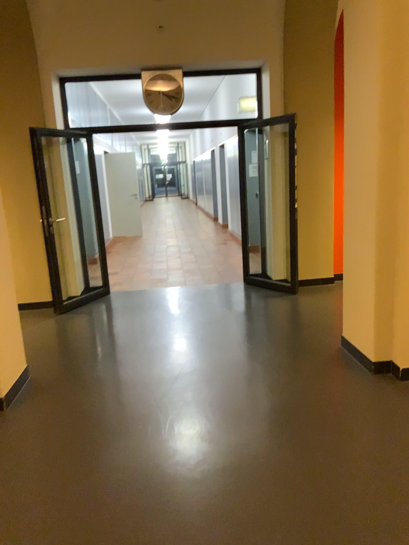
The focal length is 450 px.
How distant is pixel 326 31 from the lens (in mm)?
4148

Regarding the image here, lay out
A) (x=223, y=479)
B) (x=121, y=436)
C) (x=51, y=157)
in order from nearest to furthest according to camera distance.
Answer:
(x=223, y=479)
(x=121, y=436)
(x=51, y=157)

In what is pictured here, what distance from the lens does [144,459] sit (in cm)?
236

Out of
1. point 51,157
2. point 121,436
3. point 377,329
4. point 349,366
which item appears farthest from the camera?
point 51,157

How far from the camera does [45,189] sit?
4.82 meters

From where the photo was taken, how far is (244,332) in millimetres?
4164

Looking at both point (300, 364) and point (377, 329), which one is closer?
point (377, 329)

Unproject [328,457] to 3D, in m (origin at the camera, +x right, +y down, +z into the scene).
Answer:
(0.62, 0.96, 2.28)

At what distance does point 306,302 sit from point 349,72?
97.0 inches

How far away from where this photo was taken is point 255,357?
3582mm

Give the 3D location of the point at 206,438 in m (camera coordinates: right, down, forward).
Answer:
(0.02, 0.95, 2.52)

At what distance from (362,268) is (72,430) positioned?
6.99ft

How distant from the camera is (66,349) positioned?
13.1ft

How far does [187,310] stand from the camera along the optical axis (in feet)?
16.1

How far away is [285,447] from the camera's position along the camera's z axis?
238 cm

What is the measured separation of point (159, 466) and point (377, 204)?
6.71ft

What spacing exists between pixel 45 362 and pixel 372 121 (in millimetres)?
3031

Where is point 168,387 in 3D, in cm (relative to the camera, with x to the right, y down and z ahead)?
(-25, 84, 316)

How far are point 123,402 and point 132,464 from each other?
69 cm

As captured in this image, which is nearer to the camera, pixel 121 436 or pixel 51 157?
pixel 121 436

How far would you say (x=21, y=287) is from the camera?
185 inches

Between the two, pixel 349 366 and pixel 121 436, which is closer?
pixel 121 436

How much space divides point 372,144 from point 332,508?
2089 millimetres
